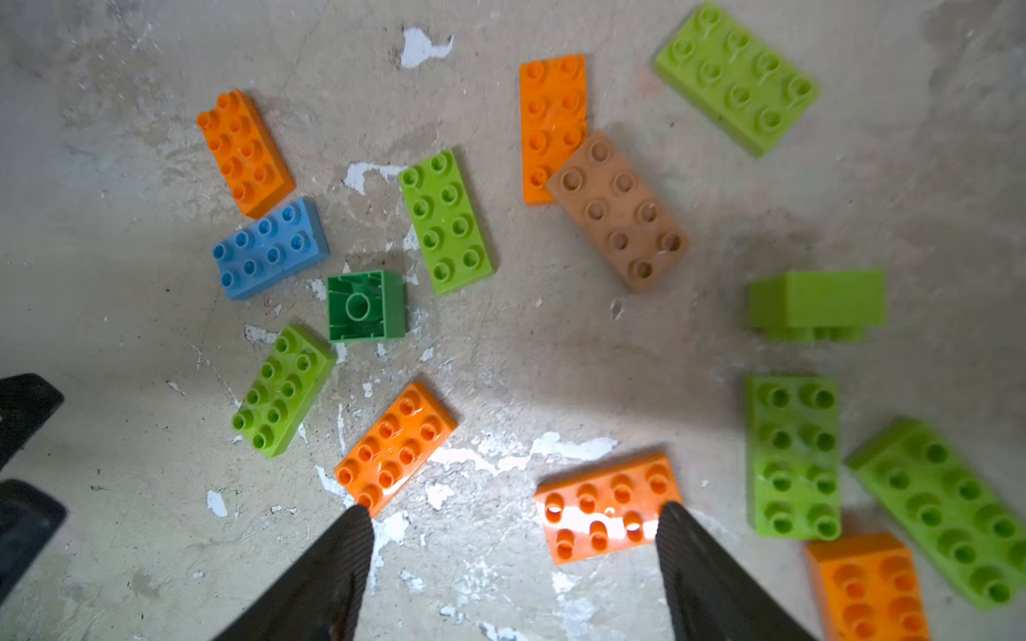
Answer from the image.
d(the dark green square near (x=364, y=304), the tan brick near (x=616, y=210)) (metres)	0.13
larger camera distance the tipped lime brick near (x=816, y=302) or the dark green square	dark green square
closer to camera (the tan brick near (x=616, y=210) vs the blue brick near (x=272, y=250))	tan brick
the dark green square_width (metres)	0.04
